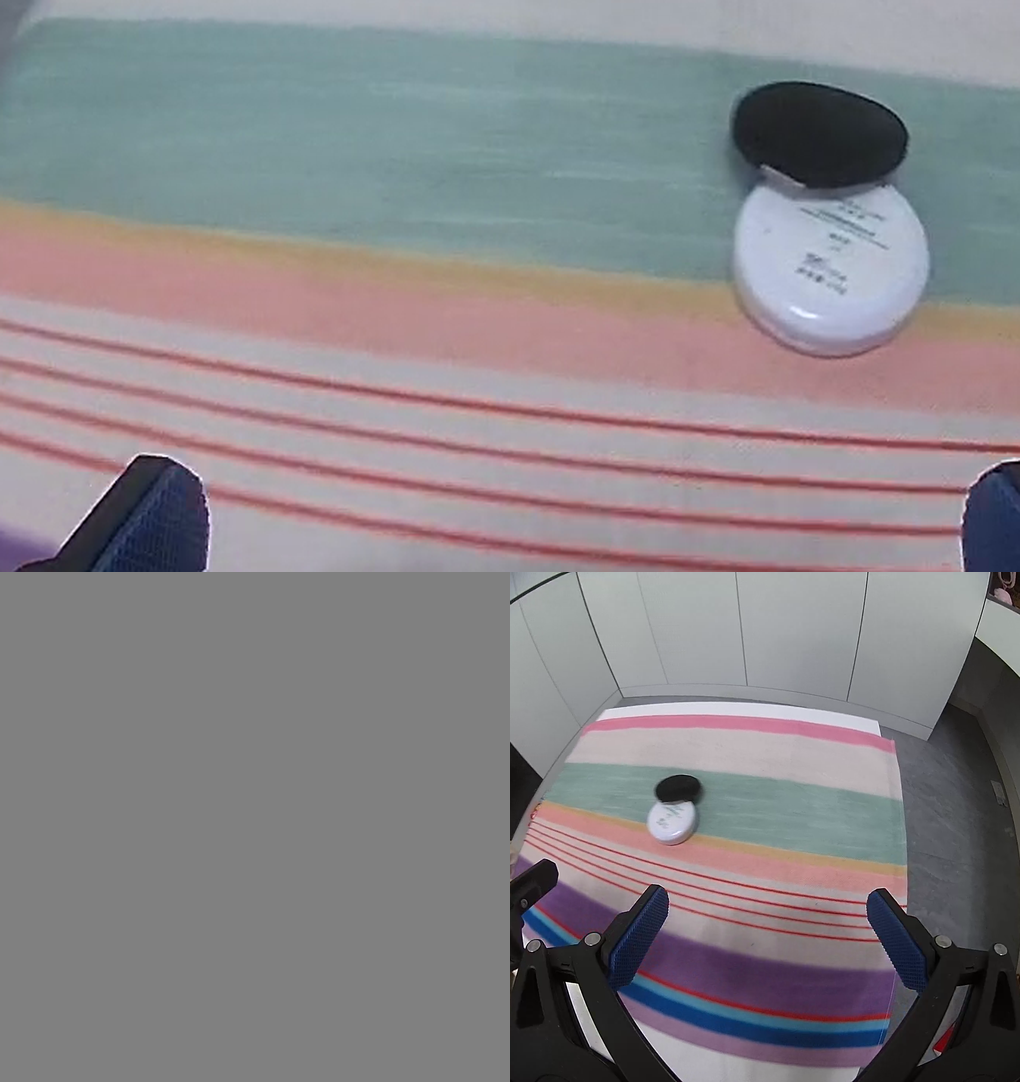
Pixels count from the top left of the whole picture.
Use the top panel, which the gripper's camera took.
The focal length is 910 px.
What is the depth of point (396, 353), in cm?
24.9
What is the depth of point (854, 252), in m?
0.244
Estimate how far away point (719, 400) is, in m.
0.241
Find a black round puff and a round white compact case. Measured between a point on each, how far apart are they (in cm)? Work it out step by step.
Black round puff: at (818, 136), depth ≈ 26.0 cm
Round white compact case: at (828, 271), depth ≈ 24.2 cm
Offset across the image ≈ 3.9 cm
Depth offset = 26.0 - 24.2 = 1.8 cm
Straight-line distance = √(offset across the image² + depth offset²) = √(3.9² + 1.8²) = 4.3 cm
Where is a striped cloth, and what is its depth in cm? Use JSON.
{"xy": [441, 128], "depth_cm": 28.8}
